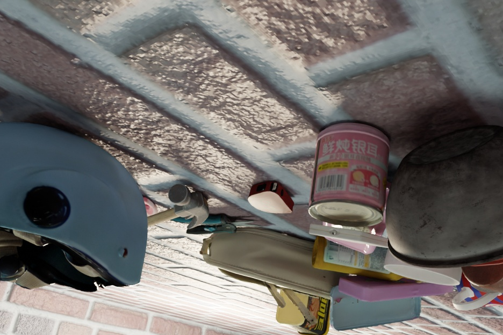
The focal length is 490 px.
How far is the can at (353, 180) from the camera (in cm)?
44.2
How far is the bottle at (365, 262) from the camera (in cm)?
76.9
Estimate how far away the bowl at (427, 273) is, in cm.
68.8
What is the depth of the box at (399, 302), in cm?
81.7
